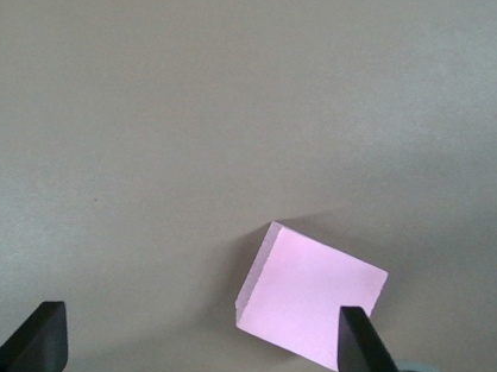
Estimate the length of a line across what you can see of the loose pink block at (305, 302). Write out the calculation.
Physical span ≈ 5.9 cm
Edge pixels: (285, 348), (330, 247)
Span in pixels = √((330 - 285)² + (348 - 247)²) = 111 px
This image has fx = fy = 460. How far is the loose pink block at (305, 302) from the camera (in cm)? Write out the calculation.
Depth = focal length · physical span / span in pixels = 460 · 5.9 / 111 = 24.5 cm
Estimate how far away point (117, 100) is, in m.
0.32
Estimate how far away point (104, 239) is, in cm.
30.6
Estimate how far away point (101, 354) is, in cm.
30.0
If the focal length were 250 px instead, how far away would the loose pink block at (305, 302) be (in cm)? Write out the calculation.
Depth = focal length · physical span / span in pixels = 250 · 5.9 / 111 = 13.3 cm
